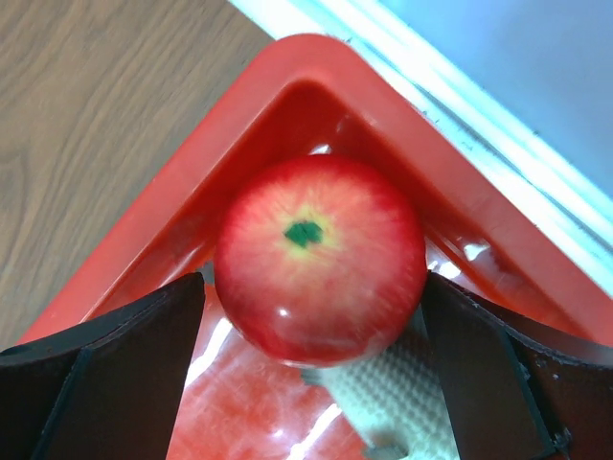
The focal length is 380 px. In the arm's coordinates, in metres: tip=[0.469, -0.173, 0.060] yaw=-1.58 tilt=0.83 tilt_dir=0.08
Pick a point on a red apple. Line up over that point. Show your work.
Red apple: pixel (320, 259)
Spot straight below the gripper: (310, 281)
Gap right in the picture ~ 0.007 m
Gap up in the picture ~ 0.013 m
Picture right, in the arm's axes = (cos(yaw), sin(yaw)) = (cos(-1.58), sin(-1.58)) = (-0.009, -1.000)
Picture up, in the arm's axes = (-sin(yaw), cos(yaw)) = (1.000, -0.009)
Move = gap right * picture right + gap up * picture up = 0.007 * (-0.009, -1.000) + 0.013 * (1.000, -0.009) = (0.013, -0.007) m
New position = tip + move = (0.469, -0.173) + (0.013, -0.007) = (0.482, -0.180) m
Distance to move = sqrt(0.013**2 + (-0.007)**2) = 0.015 m
Lined up already (within 0.02 m)? 0.015 < 0.02, so yes
